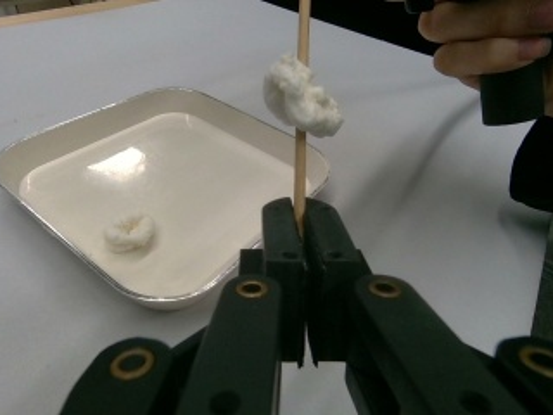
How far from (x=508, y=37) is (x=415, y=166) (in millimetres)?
131

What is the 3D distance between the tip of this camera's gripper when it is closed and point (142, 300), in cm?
7.3

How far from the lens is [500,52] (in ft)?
0.522

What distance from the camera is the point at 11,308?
15.3 centimetres

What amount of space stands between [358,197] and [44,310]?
0.185m

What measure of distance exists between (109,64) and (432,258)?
0.316 metres

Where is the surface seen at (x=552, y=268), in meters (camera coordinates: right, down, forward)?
(0.771, 0.172, 1.087)

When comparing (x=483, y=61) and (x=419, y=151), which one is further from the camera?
(x=419, y=151)

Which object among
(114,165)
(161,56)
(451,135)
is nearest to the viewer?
(114,165)

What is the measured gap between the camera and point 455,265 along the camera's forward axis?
0.214 metres

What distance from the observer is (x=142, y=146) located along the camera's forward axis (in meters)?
0.250

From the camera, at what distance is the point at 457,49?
0.553 ft

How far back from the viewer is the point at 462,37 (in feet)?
0.548

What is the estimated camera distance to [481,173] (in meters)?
0.289

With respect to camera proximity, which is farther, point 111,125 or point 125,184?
point 111,125

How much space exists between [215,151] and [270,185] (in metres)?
0.049

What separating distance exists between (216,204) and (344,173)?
96 mm

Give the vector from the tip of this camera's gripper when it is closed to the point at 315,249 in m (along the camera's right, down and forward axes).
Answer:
(0.005, 0.002, -0.032)

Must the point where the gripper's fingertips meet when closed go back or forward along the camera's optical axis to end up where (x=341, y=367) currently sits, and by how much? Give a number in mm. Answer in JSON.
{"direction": "forward", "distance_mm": 45}

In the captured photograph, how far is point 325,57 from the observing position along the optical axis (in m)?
0.430

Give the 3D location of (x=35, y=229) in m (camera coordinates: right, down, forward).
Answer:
(-0.124, 0.011, 0.186)

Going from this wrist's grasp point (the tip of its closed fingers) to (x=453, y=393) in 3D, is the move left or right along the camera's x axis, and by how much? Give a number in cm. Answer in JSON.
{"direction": "right", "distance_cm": 1.9}

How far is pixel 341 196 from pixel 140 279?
134mm

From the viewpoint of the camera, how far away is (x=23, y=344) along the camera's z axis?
143 millimetres

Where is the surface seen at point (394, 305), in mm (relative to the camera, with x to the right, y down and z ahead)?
(20, 17, 65)

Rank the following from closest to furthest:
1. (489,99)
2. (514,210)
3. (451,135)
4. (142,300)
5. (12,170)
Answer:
(142,300) → (489,99) → (12,170) → (514,210) → (451,135)

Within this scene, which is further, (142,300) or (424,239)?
(424,239)
